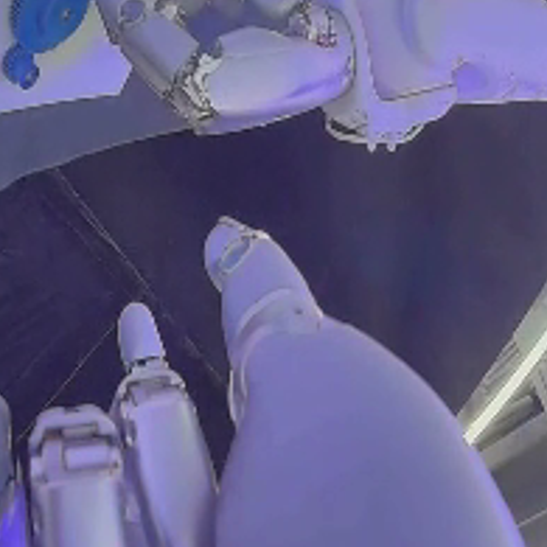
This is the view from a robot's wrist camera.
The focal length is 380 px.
Comparing point (127, 256) with point (68, 57), the object at greater depth is point (127, 256).
Between point (79, 223) and point (537, 394), the nearer to the camera turns out to be point (79, 223).
Point (413, 259) is at a depth of 0.964 m.
